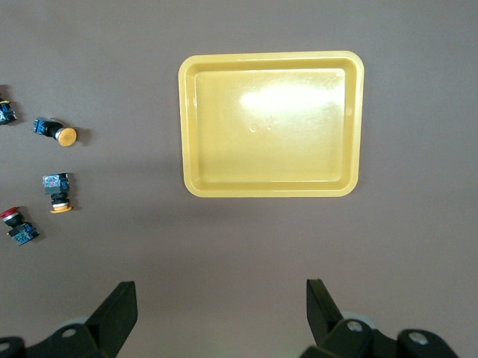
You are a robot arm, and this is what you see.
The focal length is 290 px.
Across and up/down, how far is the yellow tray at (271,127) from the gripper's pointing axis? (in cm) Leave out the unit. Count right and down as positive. [+7.4, -11.6]
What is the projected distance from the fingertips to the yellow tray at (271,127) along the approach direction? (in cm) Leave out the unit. 41.0
